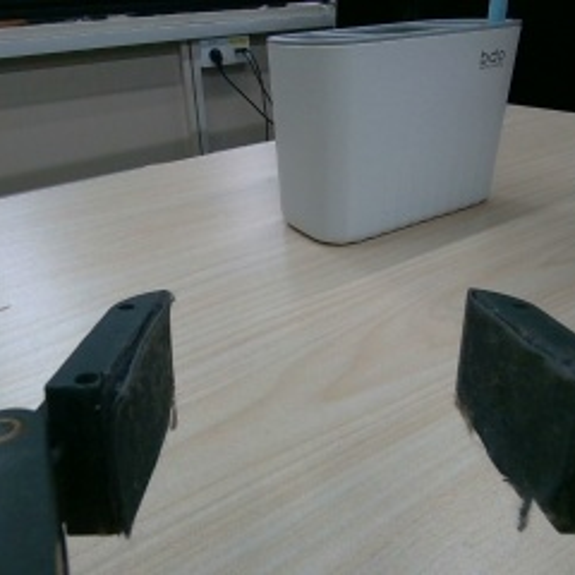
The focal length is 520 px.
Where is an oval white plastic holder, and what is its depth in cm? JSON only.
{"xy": [391, 128], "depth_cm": 28.1}
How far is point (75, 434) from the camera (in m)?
0.069
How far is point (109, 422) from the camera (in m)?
0.069
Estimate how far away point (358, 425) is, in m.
0.181
